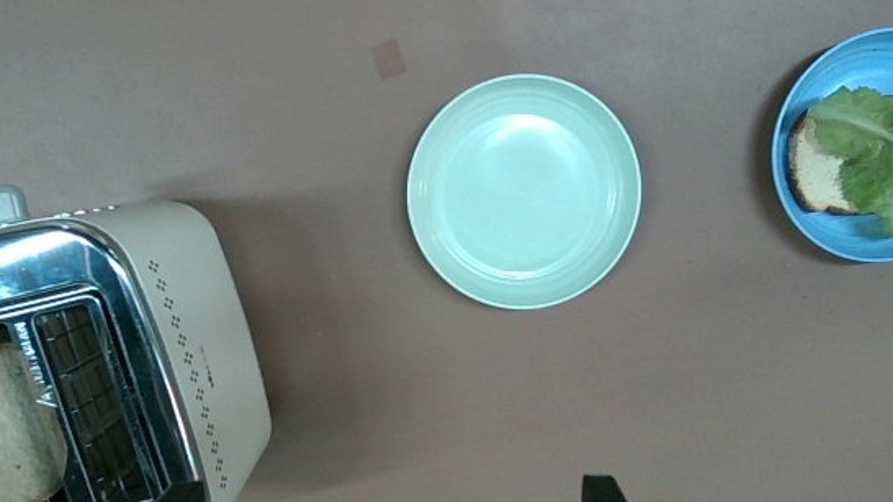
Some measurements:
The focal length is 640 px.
<question>Wider than 4 inches? I mean the plate located at (x=525, y=170). Return a boolean.</question>
<answer>True</answer>
<question>Give me the direct distance from the toaster located at (x=115, y=298) to the plate located at (x=525, y=170).</question>
<answer>13.2 inches.</answer>
<question>Between the toaster and the plate located at (x=525, y=170), which is further from where the shot was taken?</question>
<answer>The plate.</answer>
